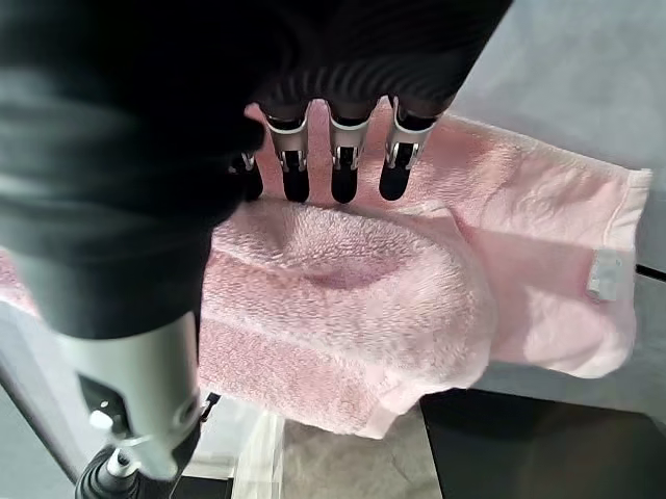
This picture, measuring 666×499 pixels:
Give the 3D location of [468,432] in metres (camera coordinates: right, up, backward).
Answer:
(0.152, -0.168, -0.330)

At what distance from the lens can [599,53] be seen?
0.595 ft

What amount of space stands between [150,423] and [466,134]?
21.7 centimetres

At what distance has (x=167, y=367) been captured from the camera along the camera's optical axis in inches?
2.86

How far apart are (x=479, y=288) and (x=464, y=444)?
0.768 feet

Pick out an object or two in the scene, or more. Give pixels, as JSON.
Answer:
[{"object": "folded pink towel", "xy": [354, 282]}]

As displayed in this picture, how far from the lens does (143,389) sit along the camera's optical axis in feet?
0.233

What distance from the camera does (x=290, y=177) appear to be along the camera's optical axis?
145 mm

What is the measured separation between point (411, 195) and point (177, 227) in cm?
18.5

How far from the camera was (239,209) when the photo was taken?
0.147 m

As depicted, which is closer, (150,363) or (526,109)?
(150,363)

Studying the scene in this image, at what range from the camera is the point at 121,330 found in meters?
0.064

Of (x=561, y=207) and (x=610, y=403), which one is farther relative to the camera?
(x=610, y=403)

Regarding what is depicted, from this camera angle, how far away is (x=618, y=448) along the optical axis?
383 mm

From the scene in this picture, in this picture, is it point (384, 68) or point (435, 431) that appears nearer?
point (384, 68)

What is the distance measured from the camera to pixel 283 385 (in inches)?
7.87

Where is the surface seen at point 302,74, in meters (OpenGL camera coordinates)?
(-0.003, 0.041, -0.072)
